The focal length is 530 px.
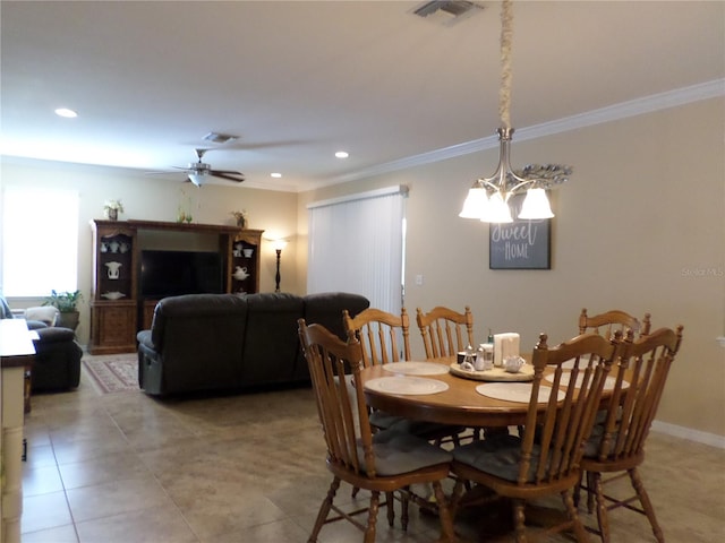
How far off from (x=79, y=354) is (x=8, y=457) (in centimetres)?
367

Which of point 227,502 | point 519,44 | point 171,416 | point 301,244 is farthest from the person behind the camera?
point 301,244

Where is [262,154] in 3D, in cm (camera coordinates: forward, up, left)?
(639, 140, 120)

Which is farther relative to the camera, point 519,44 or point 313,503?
point 519,44

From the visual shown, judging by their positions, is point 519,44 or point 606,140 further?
point 606,140

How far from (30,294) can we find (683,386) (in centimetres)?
739

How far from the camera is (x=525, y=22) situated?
2.90 meters

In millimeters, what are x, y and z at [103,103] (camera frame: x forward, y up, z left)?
(4461, 1404, 2160)

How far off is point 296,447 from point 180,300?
61.9 inches

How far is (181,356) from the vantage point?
4363 mm

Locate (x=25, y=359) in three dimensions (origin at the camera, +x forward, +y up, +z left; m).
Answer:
(1.59, -0.26, 1.00)

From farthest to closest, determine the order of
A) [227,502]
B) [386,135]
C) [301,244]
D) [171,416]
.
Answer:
[301,244] → [386,135] → [171,416] → [227,502]

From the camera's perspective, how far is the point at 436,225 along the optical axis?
6117 mm

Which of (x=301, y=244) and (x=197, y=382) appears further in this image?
(x=301, y=244)

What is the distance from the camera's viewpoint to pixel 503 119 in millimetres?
2492

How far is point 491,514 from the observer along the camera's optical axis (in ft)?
8.61

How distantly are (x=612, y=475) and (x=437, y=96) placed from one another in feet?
9.49

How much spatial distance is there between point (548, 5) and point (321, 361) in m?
2.12

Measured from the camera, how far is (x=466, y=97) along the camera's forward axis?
13.6 ft

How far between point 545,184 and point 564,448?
4.33 feet

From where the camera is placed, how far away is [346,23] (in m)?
2.93

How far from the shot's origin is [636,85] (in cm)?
383

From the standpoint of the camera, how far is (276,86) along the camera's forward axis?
156 inches
